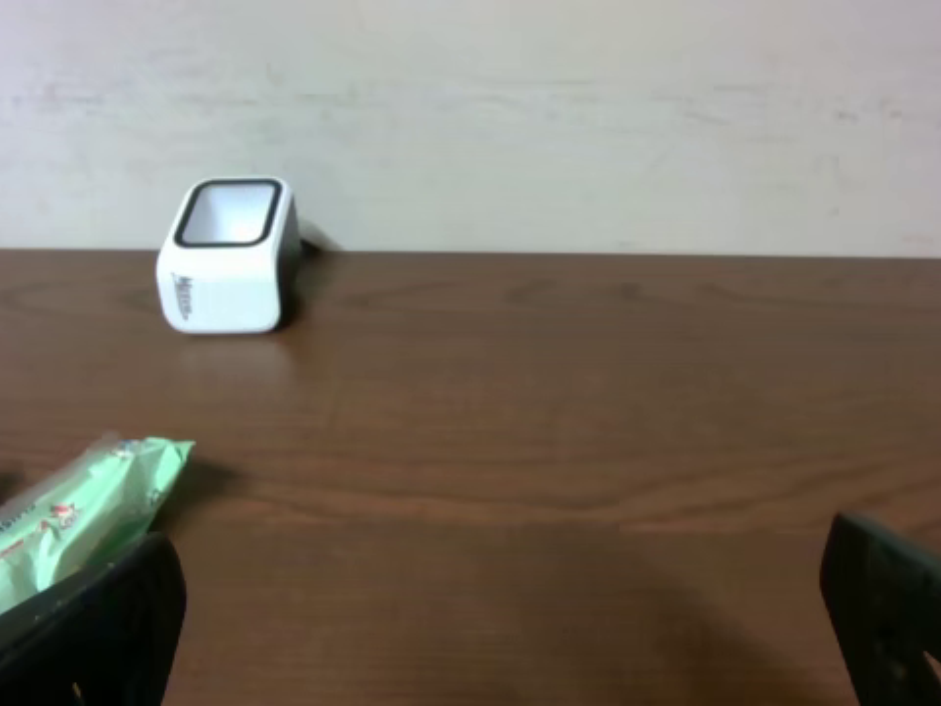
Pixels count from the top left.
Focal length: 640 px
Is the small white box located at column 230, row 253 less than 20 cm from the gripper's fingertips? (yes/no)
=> No
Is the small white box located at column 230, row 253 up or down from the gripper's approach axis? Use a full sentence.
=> For pointing at the small white box located at column 230, row 253, the required vertical shift in the gripper's own frame is down.
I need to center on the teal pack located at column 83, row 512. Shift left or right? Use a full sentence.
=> Relative to the end effector, the teal pack located at column 83, row 512 falls on the left.
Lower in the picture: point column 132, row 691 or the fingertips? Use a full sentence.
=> In the picture, point column 132, row 691 appears lower than the fingertips.
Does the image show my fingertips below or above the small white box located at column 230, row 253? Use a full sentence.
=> The fingertips appear below the small white box located at column 230, row 253 in the image.
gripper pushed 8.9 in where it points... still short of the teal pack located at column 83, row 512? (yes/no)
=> No
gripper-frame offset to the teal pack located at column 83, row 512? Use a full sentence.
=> The hand-frame displacement from the fingertips to the teal pack located at column 83, row 512 is 17.7 cm to the left, 10.7 cm down and 14.8 cm forward.
